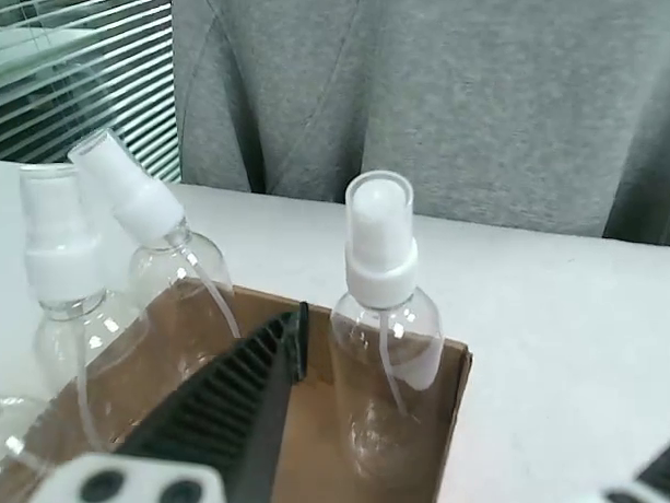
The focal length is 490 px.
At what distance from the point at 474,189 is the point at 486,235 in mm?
44

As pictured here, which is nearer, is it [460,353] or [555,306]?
[460,353]

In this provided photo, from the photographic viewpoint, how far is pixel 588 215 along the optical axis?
40.3 cm

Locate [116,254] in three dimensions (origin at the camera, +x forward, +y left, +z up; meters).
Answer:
(0.422, 0.185, -0.002)

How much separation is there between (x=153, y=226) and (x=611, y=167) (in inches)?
13.58

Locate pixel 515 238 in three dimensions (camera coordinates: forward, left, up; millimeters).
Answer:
(396, -146, 10)

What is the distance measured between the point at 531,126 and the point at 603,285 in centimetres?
12.9

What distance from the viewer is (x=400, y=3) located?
345mm

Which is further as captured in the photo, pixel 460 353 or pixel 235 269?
pixel 235 269

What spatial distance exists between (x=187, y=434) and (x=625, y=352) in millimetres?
300

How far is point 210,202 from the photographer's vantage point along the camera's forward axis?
47.8 centimetres

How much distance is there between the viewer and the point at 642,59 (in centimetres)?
33.0

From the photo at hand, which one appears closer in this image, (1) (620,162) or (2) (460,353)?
(2) (460,353)

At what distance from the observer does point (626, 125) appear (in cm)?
36.3

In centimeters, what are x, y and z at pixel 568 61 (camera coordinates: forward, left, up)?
(33.7, -16.1, 13.0)

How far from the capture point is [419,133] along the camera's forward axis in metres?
0.402

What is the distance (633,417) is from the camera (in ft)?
0.875

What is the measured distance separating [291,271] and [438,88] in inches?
7.13

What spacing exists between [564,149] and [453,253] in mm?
117

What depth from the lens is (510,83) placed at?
357mm

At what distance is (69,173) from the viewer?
0.596 ft
